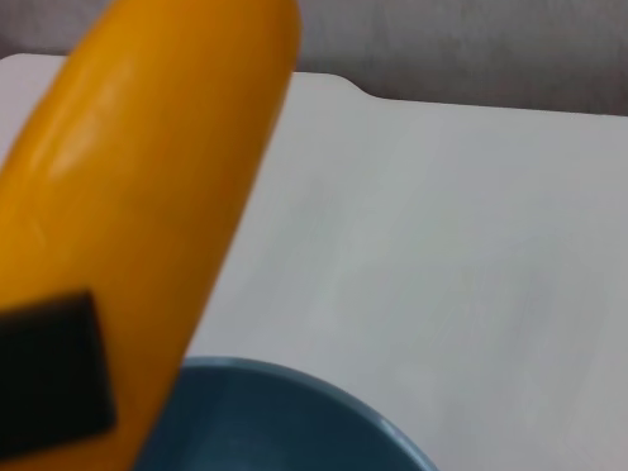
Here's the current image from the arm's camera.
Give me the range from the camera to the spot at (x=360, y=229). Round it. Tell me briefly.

Maybe 46 centimetres.

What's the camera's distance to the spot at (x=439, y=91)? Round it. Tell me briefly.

Maybe 56 centimetres.

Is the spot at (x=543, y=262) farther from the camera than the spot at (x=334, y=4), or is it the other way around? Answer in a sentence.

The farther one is the spot at (x=334, y=4).

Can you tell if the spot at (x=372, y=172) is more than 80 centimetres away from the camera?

no

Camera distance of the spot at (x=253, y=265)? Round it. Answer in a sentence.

The spot at (x=253, y=265) sits about 46 centimetres away.

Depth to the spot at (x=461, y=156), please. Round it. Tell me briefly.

48 centimetres or so.

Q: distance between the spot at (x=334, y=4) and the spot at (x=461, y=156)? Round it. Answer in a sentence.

My estimate is 14 centimetres.

